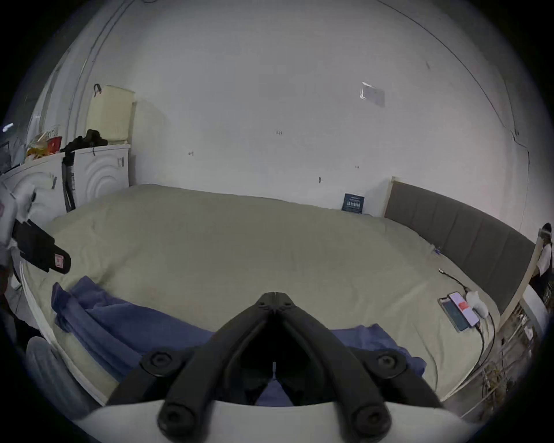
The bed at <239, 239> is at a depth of 50.1cm.
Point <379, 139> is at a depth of 100.1cm.
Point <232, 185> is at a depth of 113.8cm.
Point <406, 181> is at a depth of 110.0cm.
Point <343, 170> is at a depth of 110.0cm.
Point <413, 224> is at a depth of 77.8cm.
